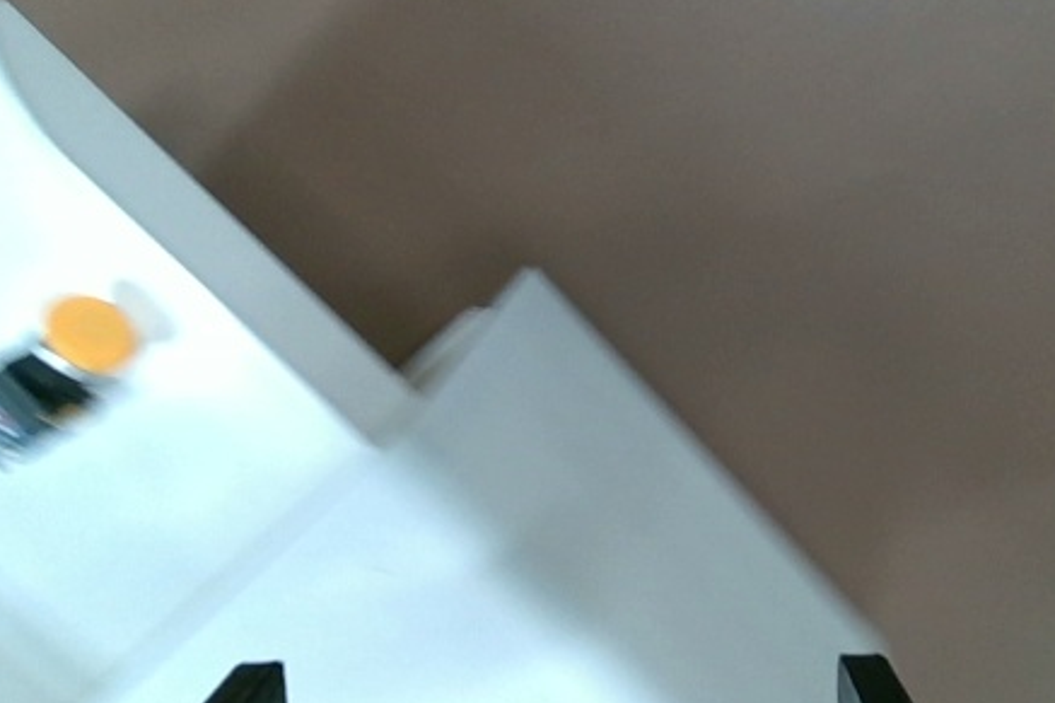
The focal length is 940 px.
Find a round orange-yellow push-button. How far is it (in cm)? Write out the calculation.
Location: (90, 332)
Opposite edges: (71, 364), (109, 306)
Size in the image = √((109 − 71)² + (364 − 306)²) = 69 px
True size ≈ 2.8 cm
Distance from the camera = focal length × true size / size in the image = 940 × 2.8 / 69 = 38.1 cm
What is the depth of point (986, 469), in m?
0.60
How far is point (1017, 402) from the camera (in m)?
0.59
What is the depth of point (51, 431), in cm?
38.5
